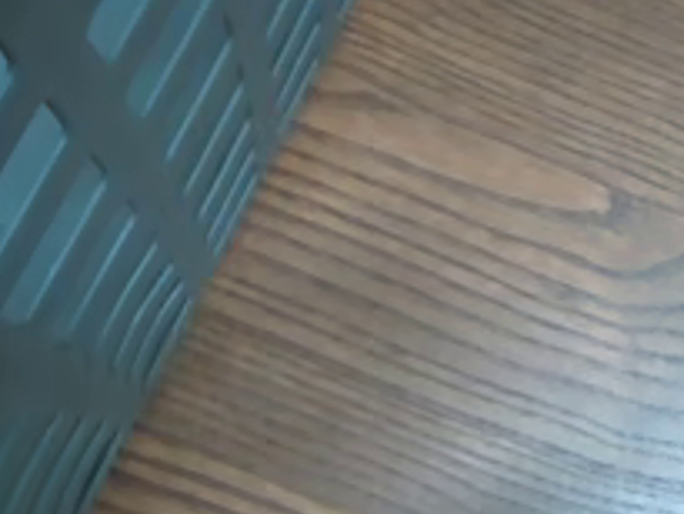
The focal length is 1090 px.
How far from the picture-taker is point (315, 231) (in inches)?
13.42

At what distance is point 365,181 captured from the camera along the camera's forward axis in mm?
344

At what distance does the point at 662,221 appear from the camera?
332mm

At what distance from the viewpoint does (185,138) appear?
0.732 feet

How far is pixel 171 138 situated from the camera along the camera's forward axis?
0.215 m

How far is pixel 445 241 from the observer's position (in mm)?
337

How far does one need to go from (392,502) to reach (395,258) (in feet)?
0.240

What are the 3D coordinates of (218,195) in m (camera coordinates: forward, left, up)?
(0.274, 0.028, 0.015)

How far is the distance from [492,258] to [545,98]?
0.056 metres

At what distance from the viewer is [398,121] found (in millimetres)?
348

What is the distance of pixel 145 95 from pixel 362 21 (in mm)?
179

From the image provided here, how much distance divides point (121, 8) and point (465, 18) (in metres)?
0.208

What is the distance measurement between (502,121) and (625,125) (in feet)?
0.131

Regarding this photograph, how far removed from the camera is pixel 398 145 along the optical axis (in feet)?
1.134

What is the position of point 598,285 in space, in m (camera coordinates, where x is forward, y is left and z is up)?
(0.329, -0.080, -0.009)

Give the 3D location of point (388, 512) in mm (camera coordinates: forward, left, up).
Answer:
(319, -14, -74)

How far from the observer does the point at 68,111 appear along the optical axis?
161mm

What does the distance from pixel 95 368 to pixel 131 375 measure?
0.038 m
